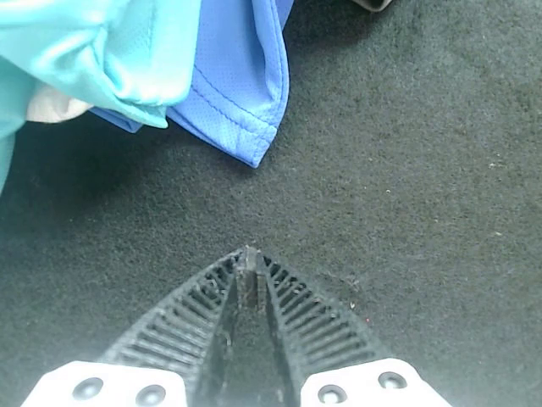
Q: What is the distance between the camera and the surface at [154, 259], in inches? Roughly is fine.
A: 6in.
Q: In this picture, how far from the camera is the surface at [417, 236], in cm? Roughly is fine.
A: 14cm.
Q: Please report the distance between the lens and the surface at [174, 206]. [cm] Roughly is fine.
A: 15cm.
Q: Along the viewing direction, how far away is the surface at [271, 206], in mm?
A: 146mm.
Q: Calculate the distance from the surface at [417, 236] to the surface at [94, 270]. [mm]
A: 121mm.
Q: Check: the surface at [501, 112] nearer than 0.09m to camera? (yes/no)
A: No.
